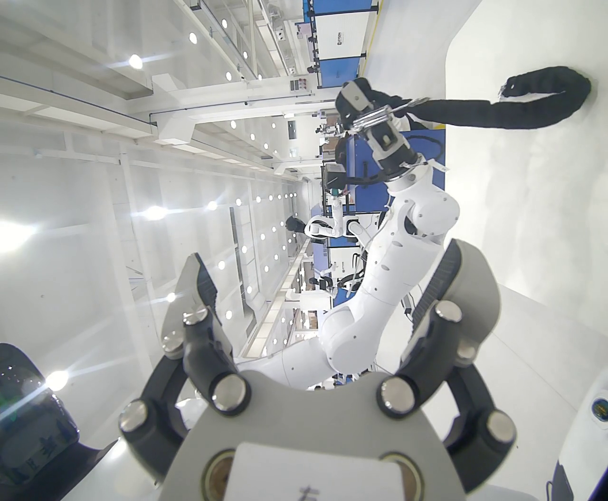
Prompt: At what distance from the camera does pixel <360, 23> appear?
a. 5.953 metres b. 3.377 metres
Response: b. 3.377 metres

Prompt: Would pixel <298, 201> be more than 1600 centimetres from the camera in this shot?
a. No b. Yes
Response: a. No

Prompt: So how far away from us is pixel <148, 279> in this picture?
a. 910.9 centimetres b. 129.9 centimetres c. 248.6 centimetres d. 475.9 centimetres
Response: d. 475.9 centimetres

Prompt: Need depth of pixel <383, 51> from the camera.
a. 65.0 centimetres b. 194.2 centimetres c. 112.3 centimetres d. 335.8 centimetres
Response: d. 335.8 centimetres

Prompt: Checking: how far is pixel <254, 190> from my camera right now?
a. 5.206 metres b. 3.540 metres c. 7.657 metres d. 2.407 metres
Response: c. 7.657 metres

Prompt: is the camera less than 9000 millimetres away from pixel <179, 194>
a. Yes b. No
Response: a. Yes

